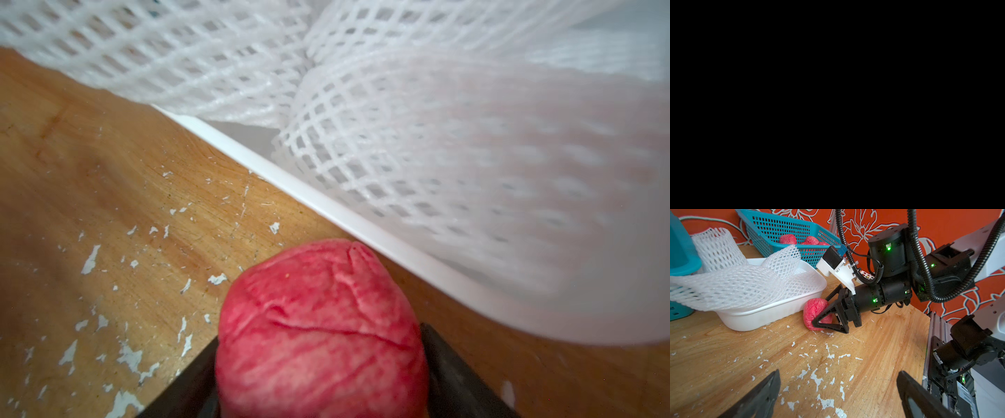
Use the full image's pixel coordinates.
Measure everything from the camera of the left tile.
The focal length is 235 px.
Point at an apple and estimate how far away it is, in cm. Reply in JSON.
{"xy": [319, 325], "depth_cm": 6.6}
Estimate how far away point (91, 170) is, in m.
0.199
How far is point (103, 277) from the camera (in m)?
0.158
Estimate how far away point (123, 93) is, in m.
0.091
